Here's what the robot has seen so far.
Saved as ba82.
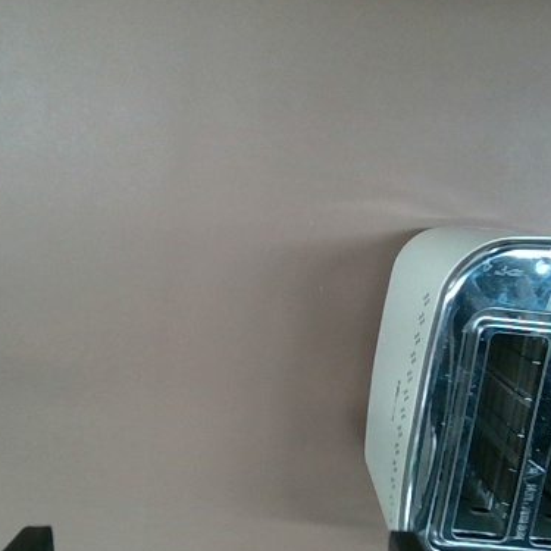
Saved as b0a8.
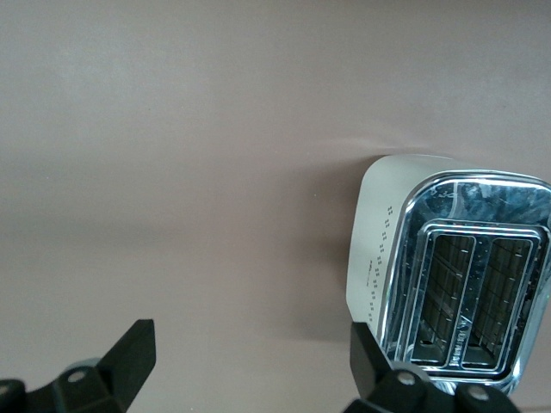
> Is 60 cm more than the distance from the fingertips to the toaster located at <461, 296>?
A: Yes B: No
A
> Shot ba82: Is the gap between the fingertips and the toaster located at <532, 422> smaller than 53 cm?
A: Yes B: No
A
